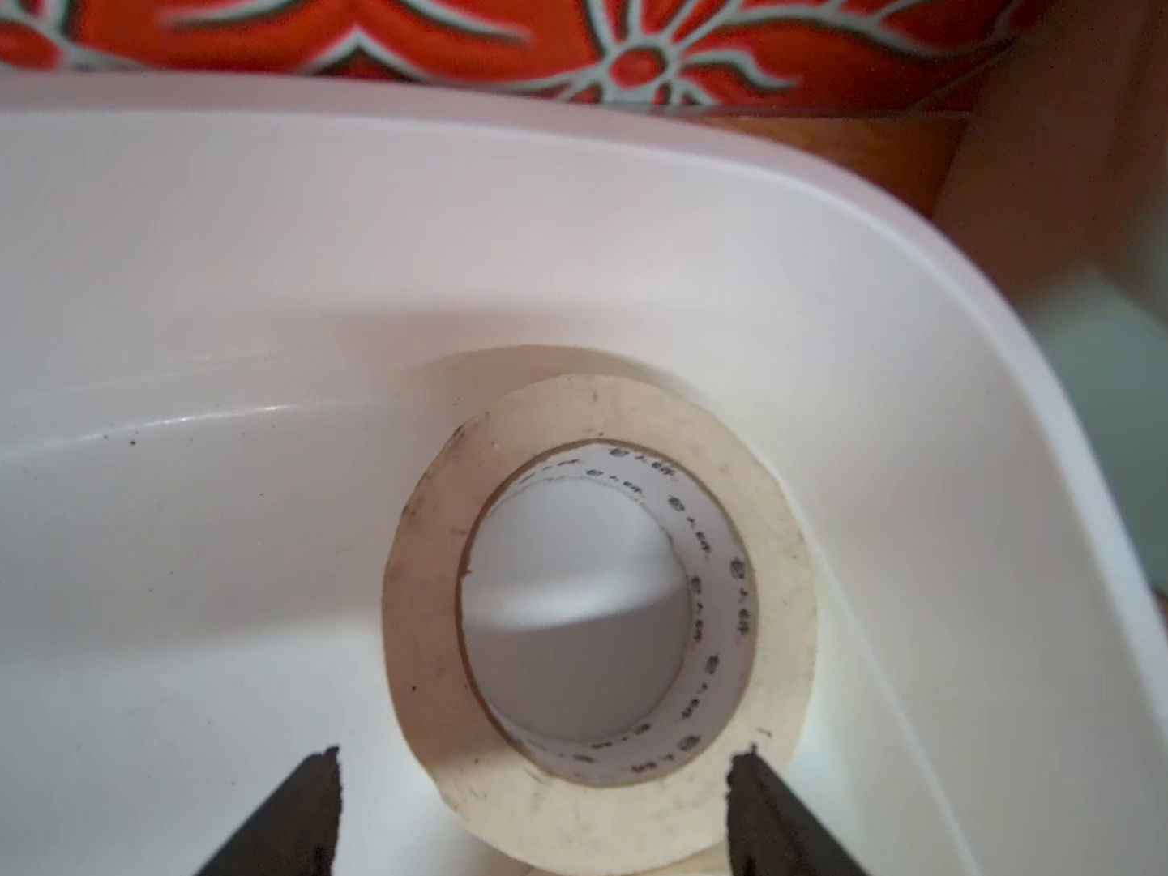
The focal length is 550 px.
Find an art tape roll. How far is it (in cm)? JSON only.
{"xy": [590, 808], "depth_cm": 12.9}
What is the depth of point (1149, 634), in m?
0.108
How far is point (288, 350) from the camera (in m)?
0.155
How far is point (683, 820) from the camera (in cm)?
13.2
